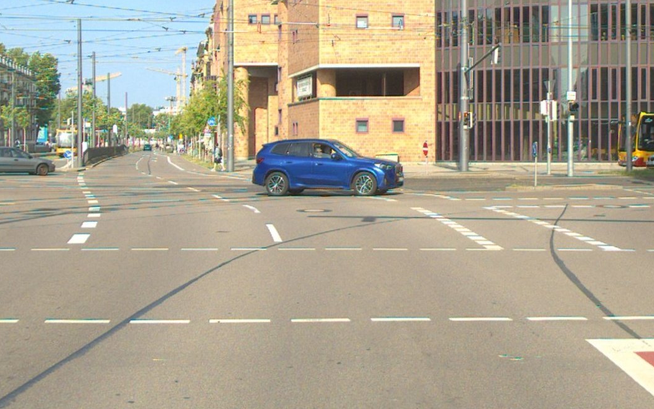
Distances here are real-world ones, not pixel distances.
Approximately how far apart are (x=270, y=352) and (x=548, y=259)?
23.3 ft

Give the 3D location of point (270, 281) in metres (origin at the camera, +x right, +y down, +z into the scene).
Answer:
(-0.63, 0.81, 11.34)

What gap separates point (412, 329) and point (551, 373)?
6.18 feet

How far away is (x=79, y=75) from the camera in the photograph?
2770 inches

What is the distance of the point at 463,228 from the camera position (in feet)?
60.2

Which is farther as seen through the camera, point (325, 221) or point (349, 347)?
point (325, 221)

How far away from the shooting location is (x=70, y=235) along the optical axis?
55.4ft

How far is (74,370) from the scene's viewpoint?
6.95m

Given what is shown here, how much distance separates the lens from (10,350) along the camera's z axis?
7.50m

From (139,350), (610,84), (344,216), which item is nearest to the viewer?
(139,350)

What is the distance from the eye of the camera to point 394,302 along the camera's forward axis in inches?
385

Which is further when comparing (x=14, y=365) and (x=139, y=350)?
(x=139, y=350)

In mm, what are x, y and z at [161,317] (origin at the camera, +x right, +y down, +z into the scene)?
(-1451, 936, 8967)

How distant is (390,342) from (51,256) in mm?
7420

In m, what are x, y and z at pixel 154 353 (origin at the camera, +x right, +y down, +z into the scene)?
(-1.25, 1.02, 7.41)

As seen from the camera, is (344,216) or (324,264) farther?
(344,216)

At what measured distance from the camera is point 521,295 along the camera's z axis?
10.3 metres

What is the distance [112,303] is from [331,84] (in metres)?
59.6

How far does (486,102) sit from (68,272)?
181ft

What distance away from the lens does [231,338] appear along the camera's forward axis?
26.0 ft

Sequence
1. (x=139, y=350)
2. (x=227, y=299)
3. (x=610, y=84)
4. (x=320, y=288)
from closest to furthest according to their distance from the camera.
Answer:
(x=139, y=350)
(x=227, y=299)
(x=320, y=288)
(x=610, y=84)

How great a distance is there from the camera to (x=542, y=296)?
33.4ft

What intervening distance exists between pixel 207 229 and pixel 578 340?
11.0m
